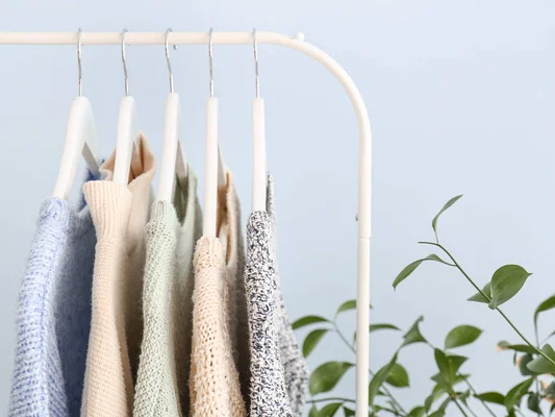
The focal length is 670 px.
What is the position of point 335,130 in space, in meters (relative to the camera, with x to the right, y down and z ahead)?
(0.10, -0.14, 1.18)

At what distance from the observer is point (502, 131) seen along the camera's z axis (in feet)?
3.89

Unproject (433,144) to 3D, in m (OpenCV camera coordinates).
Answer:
(0.28, -0.11, 1.19)

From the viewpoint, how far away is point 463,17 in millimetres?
1158

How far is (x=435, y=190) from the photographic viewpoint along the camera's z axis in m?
1.20

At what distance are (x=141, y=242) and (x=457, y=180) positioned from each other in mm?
695

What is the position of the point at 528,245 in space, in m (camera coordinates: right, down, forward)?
(0.45, 0.07, 1.22)

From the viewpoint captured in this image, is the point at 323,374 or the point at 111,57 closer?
the point at 323,374

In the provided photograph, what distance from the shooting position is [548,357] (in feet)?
2.43

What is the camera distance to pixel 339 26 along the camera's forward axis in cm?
115

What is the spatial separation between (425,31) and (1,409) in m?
1.00

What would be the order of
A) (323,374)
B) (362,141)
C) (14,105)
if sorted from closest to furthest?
(362,141)
(323,374)
(14,105)

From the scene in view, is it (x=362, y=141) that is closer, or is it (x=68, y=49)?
(x=362, y=141)

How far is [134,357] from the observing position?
2.36ft

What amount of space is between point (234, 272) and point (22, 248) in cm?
63

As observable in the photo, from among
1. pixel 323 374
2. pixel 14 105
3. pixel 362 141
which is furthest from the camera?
pixel 14 105

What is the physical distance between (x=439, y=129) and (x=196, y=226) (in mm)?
570

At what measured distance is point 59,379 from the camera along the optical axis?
59cm

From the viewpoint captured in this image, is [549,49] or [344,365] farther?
[549,49]

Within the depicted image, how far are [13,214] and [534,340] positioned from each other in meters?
0.97

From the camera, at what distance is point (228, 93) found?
1.17m

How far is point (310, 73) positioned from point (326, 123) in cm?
9

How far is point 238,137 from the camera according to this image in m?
1.18
